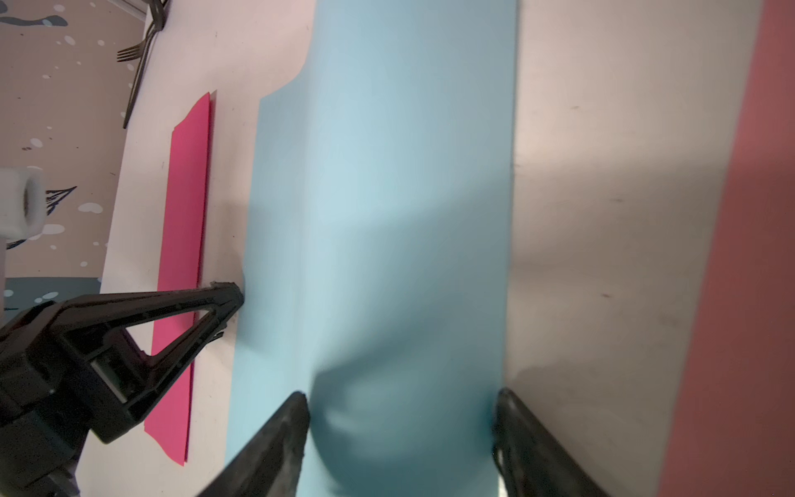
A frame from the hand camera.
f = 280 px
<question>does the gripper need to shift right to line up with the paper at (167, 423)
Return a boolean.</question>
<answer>false</answer>
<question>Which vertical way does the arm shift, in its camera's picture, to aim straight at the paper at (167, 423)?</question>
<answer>down</answer>
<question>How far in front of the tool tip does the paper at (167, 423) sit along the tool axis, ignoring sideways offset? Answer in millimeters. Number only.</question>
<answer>91</answer>
